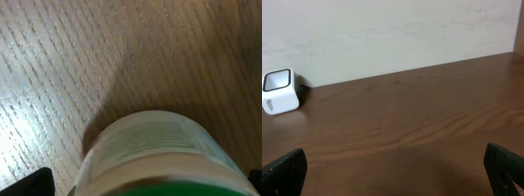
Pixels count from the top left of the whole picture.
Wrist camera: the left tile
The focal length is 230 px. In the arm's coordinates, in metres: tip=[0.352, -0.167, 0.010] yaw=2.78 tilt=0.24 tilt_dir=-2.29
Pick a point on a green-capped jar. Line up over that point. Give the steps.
Green-capped jar: pixel (153, 139)
Spot straight below the gripper: (142, 157)
Offset right in the image ≈ 0.002 m
Offset up in the image ≈ 0.023 m
Image right, in the arm's axes = (cos(yaw), sin(yaw)) = (cos(2.78), sin(2.78)) = (-0.935, 0.354)
Image up, in the arm's axes = (-sin(yaw), cos(yaw)) = (-0.354, -0.935)
Move = offset right × image right + offset up × image up = 0.002 × (-0.935, 0.354) + 0.023 × (-0.354, -0.935) = (-0.010, -0.021) m
New position = tip + move = (0.352, -0.167) + (-0.010, -0.021) = (0.342, -0.188) m
Distance to move = √((-0.010)² + (-0.021)²) = 0.023 m
Lined up already (within 0.02 m)? 0.023 ≥ 0.02, so no
